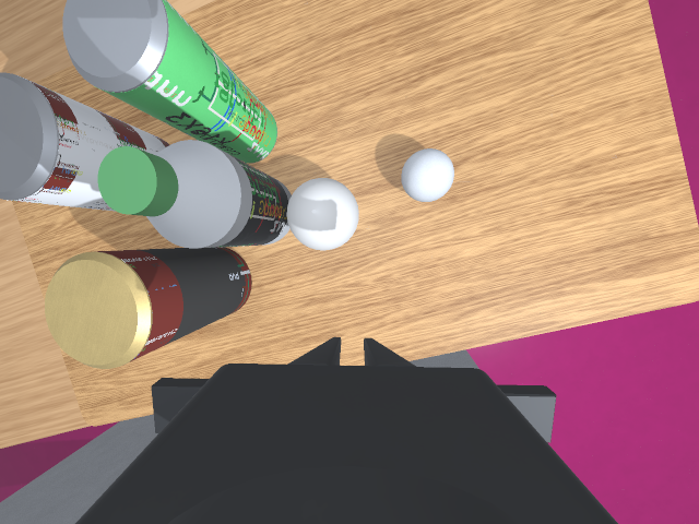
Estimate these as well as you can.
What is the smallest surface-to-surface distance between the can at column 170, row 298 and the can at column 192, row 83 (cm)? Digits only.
8
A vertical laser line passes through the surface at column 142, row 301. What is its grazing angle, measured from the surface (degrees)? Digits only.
44
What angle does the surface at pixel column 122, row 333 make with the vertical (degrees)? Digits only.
90
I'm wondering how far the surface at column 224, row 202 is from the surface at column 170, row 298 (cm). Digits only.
7
